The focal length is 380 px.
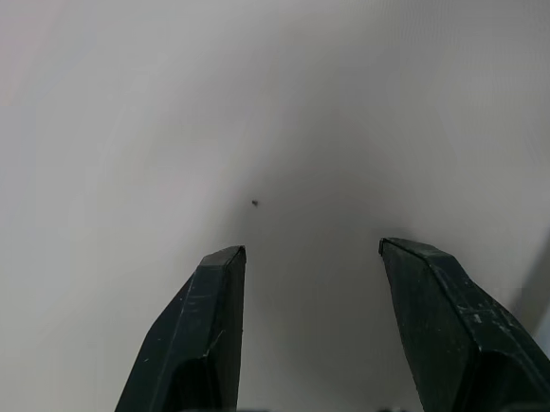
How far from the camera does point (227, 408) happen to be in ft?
0.228

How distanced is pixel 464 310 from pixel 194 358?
48mm

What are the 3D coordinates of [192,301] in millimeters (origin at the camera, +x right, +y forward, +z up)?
(-15, 70, -18)

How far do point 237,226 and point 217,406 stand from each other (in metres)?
0.064

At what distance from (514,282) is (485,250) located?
0.033 feet

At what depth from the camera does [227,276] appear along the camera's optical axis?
7.8 centimetres

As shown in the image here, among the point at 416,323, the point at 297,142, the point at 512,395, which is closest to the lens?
the point at 512,395

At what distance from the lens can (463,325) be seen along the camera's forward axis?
6.4cm

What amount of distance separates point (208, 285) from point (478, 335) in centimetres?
5.0

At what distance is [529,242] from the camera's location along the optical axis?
0.092 meters

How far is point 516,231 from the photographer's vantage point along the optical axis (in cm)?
9.3

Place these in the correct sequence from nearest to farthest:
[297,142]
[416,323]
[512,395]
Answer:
[512,395]
[416,323]
[297,142]

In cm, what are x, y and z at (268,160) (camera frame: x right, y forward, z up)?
(-0.2, 12.3, 1.5)

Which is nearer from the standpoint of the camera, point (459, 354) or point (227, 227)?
point (459, 354)

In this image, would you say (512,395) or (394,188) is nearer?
(512,395)

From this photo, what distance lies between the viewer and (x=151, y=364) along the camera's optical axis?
0.061m

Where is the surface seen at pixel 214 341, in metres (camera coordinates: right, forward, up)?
(-0.010, 0.063, -0.023)

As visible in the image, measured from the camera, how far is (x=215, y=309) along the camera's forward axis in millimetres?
68

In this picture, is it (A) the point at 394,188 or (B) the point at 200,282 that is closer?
(B) the point at 200,282

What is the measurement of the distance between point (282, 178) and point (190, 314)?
6.2cm

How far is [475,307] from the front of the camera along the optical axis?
67 mm

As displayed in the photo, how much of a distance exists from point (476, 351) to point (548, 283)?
44 mm

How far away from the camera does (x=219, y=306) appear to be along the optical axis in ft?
0.227
